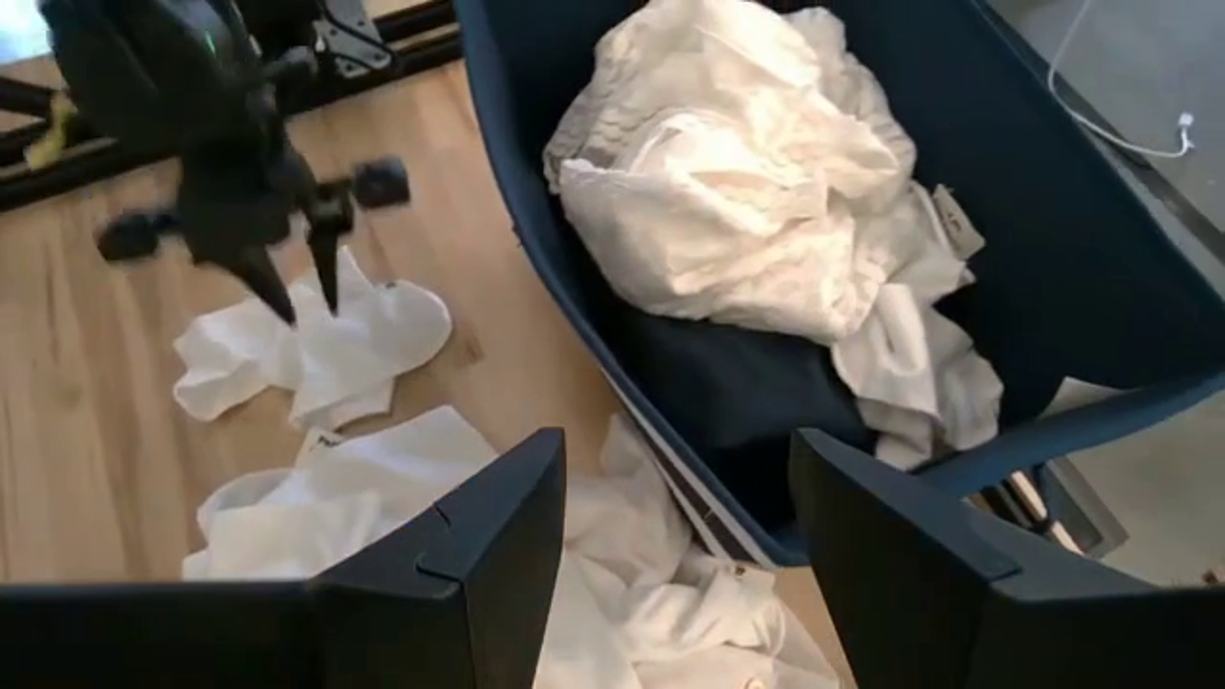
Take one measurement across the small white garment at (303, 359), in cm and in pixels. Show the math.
Real size ≈ 22.3 cm
Opposite edges: (191, 413), (436, 296)
Size in the image = √((436 − 191)² + (413 − 296)²) = 272 px
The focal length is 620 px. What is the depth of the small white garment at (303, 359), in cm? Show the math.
Distance from the camera = focal length × real size / size in the image = 620 × 22.3 / 272 = 50.8 cm
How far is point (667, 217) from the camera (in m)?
0.318
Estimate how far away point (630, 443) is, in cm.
49.8
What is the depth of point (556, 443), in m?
0.098
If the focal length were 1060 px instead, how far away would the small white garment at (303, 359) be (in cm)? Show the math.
Distance from the camera = focal length × real size / size in the image = 1060 × 22.3 / 272 = 86.9 cm
